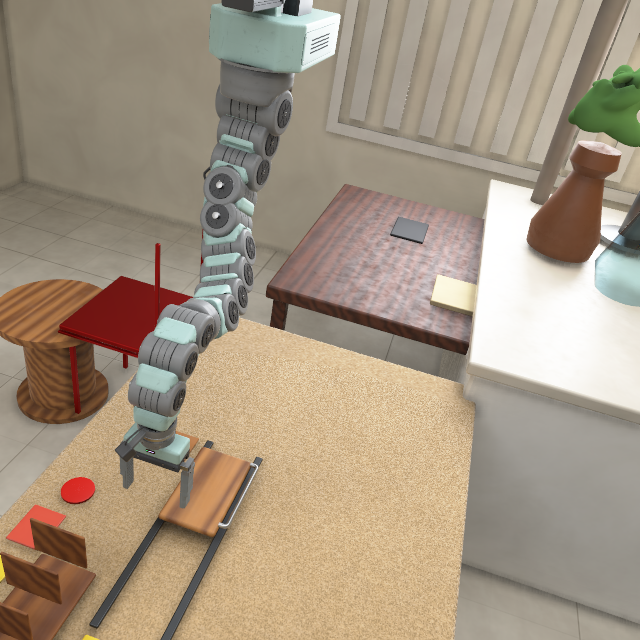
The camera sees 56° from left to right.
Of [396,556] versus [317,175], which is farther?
[317,175]

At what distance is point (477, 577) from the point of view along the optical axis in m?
2.13

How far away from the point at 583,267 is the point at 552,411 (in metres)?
0.88

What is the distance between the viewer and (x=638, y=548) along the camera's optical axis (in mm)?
1899

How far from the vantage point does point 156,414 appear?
3.360 ft

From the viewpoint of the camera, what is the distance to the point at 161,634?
1.08m

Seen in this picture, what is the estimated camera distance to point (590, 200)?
2266mm

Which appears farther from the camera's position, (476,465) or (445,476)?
(476,465)

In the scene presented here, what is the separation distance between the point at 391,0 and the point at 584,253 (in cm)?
166.5

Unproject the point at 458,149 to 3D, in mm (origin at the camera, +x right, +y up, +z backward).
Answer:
(766, 943, -3304)

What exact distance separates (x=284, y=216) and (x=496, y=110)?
1.40 m

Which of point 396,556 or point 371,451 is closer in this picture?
point 396,556

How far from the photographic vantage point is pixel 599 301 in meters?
2.15

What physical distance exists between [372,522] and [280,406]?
0.42 meters

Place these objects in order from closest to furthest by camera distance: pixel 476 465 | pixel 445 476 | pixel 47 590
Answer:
1. pixel 47 590
2. pixel 445 476
3. pixel 476 465

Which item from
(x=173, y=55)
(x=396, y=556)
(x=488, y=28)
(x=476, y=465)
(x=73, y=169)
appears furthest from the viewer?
(x=73, y=169)

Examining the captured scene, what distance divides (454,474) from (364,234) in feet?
4.37

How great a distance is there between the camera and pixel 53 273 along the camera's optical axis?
10.844ft

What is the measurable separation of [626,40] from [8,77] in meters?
3.58

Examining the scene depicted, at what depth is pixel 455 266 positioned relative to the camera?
8.161 ft

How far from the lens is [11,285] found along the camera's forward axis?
123.94 inches

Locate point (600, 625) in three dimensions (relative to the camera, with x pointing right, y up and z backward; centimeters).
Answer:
(96.1, -104.7, -204.7)

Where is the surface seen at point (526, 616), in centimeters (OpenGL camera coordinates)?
(70.2, -100.8, -203.1)
